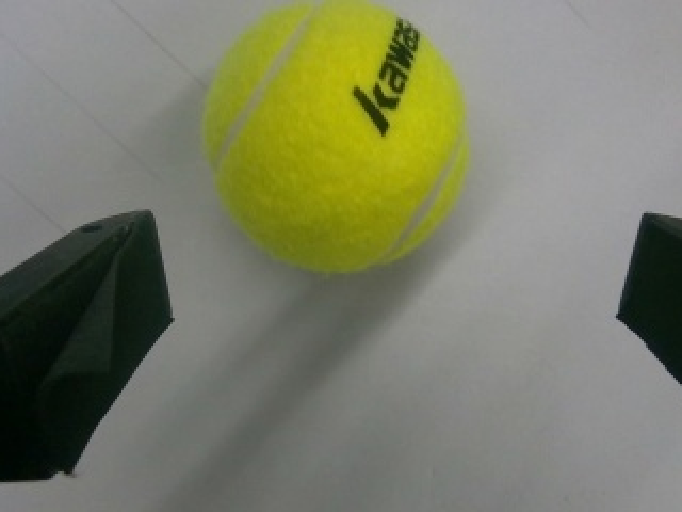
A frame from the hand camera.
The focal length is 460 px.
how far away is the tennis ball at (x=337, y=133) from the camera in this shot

3.7 in

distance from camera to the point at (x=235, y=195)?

4.2 in

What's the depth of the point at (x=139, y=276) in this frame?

3.1 in

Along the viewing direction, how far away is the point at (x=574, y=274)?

6.6 in

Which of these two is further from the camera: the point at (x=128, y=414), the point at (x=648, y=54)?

the point at (x=648, y=54)

